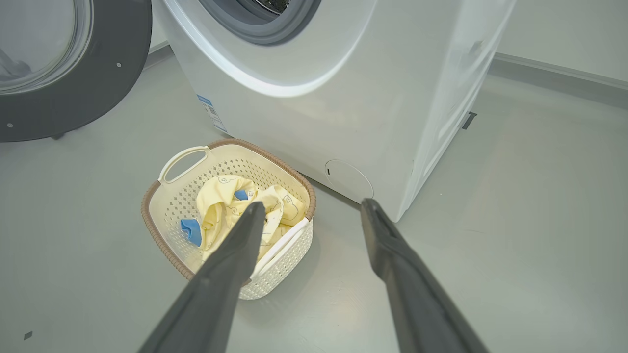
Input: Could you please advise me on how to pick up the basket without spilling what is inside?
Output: Please hold it securely by its handles or rim and keep it level as you lift.
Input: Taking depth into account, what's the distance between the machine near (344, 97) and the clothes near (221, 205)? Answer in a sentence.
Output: A straight line from the machine near (344, 97) to the clothes near (221, 205) would be 32.7 centimetres long.
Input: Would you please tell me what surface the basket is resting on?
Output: A smooth grey floor
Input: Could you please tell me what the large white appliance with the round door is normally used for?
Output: Washing clothes
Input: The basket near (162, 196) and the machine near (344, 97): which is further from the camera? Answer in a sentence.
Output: Between the basket near (162, 196) and the machine near (344, 97), the one lying at greater depth is the basket.
